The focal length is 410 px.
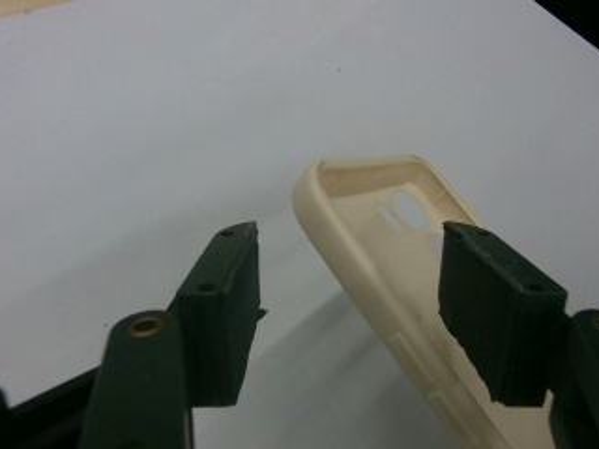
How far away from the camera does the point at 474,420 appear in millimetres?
76

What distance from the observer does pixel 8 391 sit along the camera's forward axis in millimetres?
161

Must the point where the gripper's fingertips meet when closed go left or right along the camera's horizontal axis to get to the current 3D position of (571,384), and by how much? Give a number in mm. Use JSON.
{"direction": "right", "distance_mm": 30}

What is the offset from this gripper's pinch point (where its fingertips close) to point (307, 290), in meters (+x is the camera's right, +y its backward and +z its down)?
(-0.010, -0.089, 0.025)

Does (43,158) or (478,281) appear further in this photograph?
(43,158)

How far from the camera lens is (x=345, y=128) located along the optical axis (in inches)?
10.19

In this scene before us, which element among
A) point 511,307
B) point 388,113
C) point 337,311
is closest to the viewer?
point 511,307

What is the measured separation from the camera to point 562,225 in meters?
0.253

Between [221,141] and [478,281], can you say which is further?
[221,141]

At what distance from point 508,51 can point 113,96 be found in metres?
0.305

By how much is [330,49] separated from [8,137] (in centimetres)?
20.6

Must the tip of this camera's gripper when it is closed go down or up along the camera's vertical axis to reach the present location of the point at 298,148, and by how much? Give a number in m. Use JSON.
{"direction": "up", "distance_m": 0.053}

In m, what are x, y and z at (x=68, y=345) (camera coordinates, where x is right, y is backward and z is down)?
(-0.096, -0.173, 0.050)

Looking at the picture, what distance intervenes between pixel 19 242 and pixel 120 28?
0.507 feet

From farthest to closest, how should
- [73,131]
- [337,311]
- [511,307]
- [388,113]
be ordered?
[388,113] > [73,131] > [337,311] > [511,307]

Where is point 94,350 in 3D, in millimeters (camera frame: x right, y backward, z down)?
(-86, -174, 53)

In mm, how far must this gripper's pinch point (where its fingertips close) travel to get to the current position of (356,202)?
39

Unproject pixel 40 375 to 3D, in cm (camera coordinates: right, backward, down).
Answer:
(-10.3, -16.6, 6.0)

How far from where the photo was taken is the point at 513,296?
70 millimetres

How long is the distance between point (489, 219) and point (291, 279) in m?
0.132

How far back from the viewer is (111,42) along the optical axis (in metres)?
0.258

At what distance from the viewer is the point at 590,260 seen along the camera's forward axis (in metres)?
0.243

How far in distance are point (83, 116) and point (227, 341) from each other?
205 mm

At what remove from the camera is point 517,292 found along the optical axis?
0.070 metres

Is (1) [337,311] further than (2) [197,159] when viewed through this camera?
No

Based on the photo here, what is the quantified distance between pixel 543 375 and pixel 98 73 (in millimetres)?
264

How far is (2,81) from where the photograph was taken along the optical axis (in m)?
0.230
